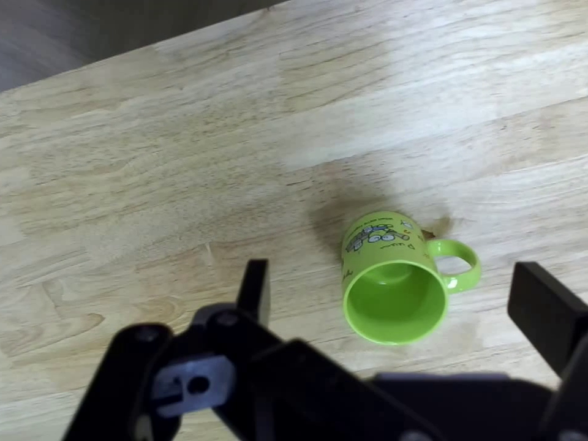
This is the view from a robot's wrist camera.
Camera-to-cup at [396, 286] range? Roughly is fine. 431 mm.
Does the cup at [396, 286] measure wider than 40 mm across? True or false? True.
